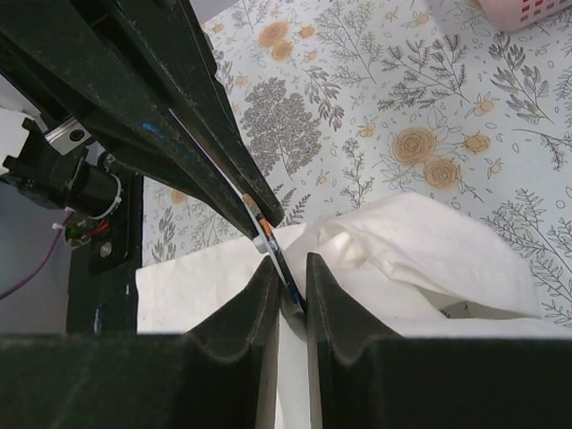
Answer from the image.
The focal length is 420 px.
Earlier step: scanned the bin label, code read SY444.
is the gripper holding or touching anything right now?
Yes, a thin, dark, shiny strip-like item is between the gripper's fingers.
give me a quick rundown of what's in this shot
Black gripper fingers have a thin shiny item between them above a crumpled white cloth on a plant-patterned fabric, with part of a pink object at the top right.
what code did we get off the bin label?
The bin label code was SY444.
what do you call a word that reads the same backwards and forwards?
a palindrome
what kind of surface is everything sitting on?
light cloth with a botanical print
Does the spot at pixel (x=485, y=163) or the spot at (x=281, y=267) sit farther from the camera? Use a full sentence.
Of the two, the spot at pixel (x=485, y=163) and the spot at (x=281, y=267), the farther is the spot at pixel (x=485, y=163).
